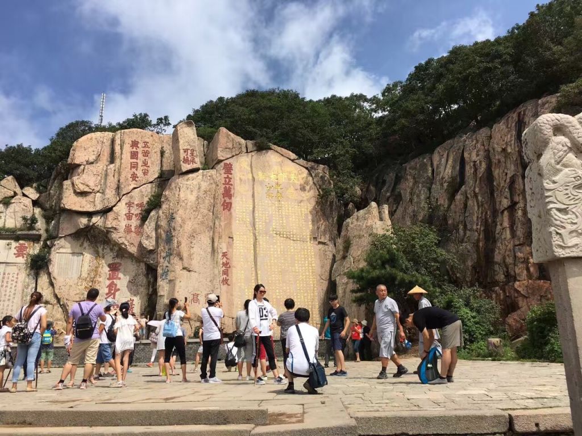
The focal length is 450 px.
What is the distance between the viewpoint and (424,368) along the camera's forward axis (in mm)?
5320

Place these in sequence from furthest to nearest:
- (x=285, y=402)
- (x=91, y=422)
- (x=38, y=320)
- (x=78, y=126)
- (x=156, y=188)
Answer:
(x=78, y=126)
(x=156, y=188)
(x=38, y=320)
(x=285, y=402)
(x=91, y=422)

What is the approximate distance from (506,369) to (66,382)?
262 inches

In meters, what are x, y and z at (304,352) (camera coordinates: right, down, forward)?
(0.13, 1.34, 4.51)

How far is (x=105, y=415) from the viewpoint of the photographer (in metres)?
3.35

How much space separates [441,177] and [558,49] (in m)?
4.94

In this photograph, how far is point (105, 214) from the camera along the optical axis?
1502cm

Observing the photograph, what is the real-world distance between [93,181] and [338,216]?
8.62m

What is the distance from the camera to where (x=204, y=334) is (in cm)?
617

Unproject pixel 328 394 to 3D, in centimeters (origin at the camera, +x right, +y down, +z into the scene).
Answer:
(37, 178, 455)

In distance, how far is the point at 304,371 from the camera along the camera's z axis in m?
4.45

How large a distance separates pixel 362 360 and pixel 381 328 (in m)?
5.94

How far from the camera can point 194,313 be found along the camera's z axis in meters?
13.5

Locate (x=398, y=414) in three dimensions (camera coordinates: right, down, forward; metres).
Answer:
(0.75, 1.37, 3.14)

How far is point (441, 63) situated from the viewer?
17.5 metres

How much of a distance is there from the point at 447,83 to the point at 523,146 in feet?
44.7

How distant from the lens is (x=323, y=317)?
14.7 meters

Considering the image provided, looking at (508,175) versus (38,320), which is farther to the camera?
(508,175)

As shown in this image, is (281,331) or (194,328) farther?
(194,328)

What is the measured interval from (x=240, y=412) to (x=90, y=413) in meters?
1.14

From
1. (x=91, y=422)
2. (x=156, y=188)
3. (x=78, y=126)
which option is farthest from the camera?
(x=78, y=126)

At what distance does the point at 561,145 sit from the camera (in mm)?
2969
